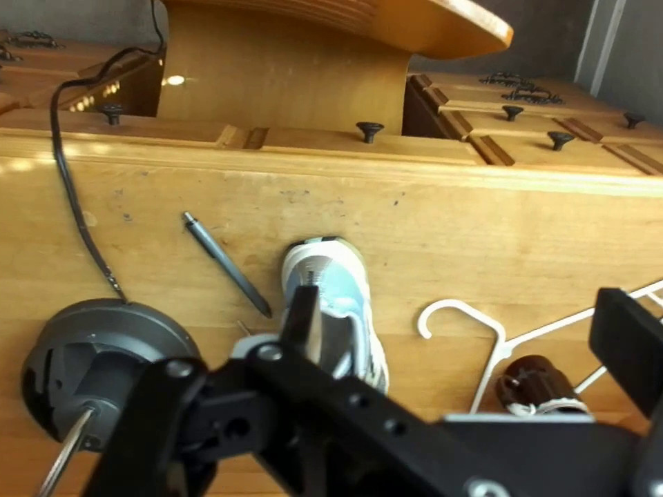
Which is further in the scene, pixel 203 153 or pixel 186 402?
pixel 203 153

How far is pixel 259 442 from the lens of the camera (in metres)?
0.116

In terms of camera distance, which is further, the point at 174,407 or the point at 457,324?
the point at 457,324

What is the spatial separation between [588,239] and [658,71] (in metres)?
0.593

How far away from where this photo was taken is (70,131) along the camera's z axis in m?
0.484

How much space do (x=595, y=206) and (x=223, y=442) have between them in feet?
1.571

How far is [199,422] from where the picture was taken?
10.3 cm

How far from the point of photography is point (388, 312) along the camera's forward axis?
1.794ft

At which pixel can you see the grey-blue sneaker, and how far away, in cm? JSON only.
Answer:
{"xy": [327, 266], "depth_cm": 45.5}

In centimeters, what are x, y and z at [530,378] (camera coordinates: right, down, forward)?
(21.5, 14.1, 53.5)

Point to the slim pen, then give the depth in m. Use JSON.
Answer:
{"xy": [227, 261], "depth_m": 0.508}

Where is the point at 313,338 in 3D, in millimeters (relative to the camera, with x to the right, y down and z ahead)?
(-5, 24, 135)

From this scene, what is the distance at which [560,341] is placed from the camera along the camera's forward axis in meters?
0.567

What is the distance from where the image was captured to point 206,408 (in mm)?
107

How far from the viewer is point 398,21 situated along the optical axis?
44.8 cm

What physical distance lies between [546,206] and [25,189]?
48.9cm

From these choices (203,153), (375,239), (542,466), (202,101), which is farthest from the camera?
(202,101)

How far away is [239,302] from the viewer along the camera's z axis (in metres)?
0.539

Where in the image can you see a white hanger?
[548, 329]

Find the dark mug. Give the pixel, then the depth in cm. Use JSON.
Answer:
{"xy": [534, 384], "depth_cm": 52.7}
